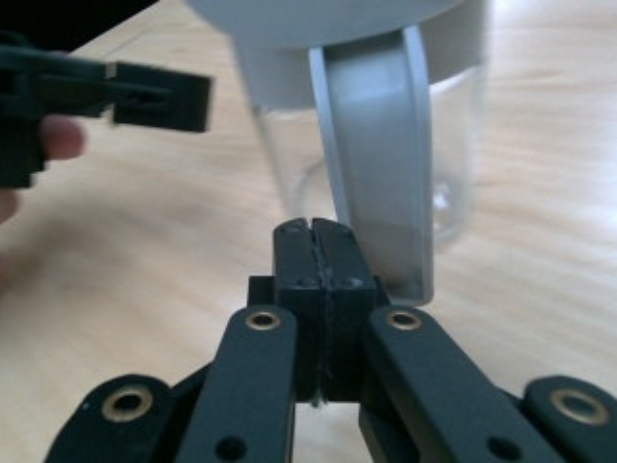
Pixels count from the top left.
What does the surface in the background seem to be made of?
Light-coloured wood or wood laminate
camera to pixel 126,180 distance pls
23.7 cm.
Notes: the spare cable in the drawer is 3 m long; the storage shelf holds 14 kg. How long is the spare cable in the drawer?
The spare cable is 3 m long.
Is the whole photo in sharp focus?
No, the image is soft, and the background and the hand-held part at the left look blurry.
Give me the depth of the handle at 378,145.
10.2 cm.
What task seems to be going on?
Possibly gripping a container by its handle
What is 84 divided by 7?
84 divided by 7 is 12.
